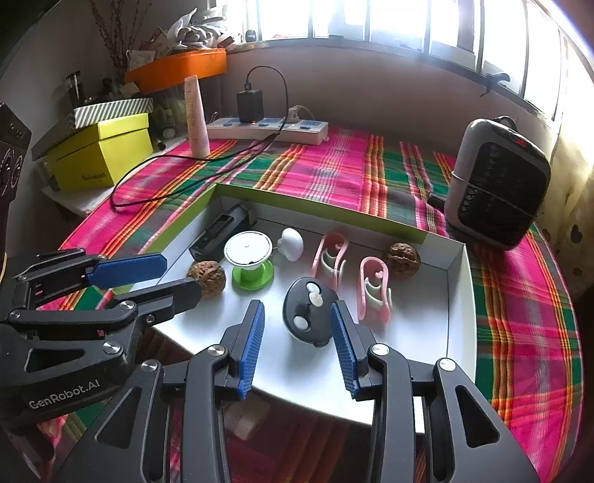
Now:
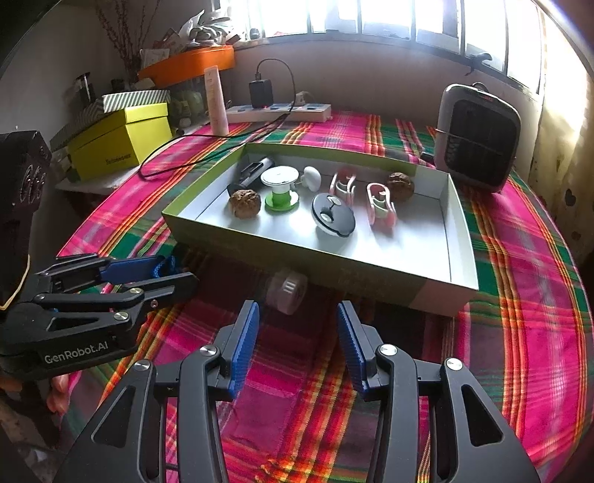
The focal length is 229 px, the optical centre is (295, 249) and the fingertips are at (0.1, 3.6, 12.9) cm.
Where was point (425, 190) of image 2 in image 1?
[432, 260]
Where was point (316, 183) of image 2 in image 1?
[297, 252]
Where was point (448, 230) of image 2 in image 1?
[452, 321]
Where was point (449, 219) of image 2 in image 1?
[455, 306]
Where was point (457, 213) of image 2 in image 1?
[466, 296]
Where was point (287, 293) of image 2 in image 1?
[244, 428]
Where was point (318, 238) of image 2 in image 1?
[291, 340]
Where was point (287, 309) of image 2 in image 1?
[246, 438]
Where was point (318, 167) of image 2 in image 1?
[303, 222]
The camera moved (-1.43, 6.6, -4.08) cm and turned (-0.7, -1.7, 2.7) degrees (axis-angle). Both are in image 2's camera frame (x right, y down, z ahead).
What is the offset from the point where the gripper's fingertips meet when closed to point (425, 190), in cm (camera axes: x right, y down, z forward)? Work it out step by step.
In image 1: (432, 260)
Lens distortion: too large to triangulate
Depth by eye ≈ 21.5 cm
Right of the camera ≈ 14.2 cm
Down from the camera ≈ -6.4 cm
From the fingertips = (right, down, depth) - fingertips = (14.2, -6.4, 21.5) - (0.1, 3.6, 12.9) = (14.1, -10.0, 8.6) cm
Between the fingers? no
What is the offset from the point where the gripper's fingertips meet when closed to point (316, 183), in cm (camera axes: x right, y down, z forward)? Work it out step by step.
In image 1: (297, 252)
Lens distortion: small
With the camera's turn undone = (297, 252) rotated by (0.7, 1.7, -2.7) degrees = (304, 249)
Shift in y = 249 - 183 = 66 px
Pixels from centre = 249 - 249 = 0 px
Depth = (focal length × move down - pixels from centre × move ahead) / shift = (229 × 6.6 - 0 × (-4.08)) / 66 = (1511.4 - 0) / 66 = 1511.4 / 66 = 22.9 cm
Right of the camera ≈ 2.2 cm
Down from the camera ≈ -6.8 cm
From the fingertips = (right, down, depth) - fingertips = (2.2, -6.8, 22.9) - (0.1, 3.6, 12.9) = (2.1, -10.4, 10.0) cm
Between the fingers? no
